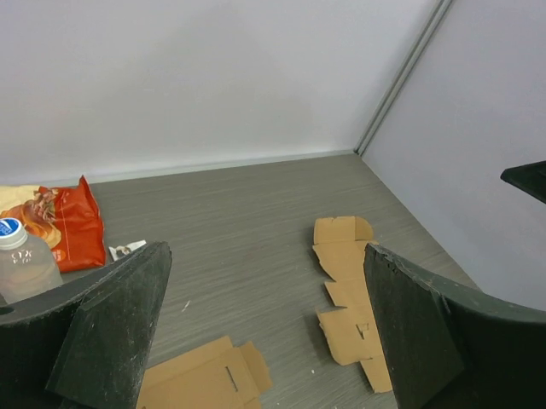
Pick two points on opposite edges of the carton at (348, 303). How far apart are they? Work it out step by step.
Real span ≈ 31.1 cm
Endpoints: (338, 217), (355, 361)
Span in pixels = √((355 − 338)² + (361 − 217)²) = 145 px
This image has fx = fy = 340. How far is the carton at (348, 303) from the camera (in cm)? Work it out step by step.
Distance from the camera = focal length × real span / span in pixels = 340 × 31.1 / 145 = 72.9 cm
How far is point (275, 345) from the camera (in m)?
0.567
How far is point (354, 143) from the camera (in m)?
1.102
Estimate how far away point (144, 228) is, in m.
0.651
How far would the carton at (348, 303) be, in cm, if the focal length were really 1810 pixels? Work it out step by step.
Distance from the camera = focal length × real span / span in pixels = 1810 × 31.1 / 145 = 388.2 cm
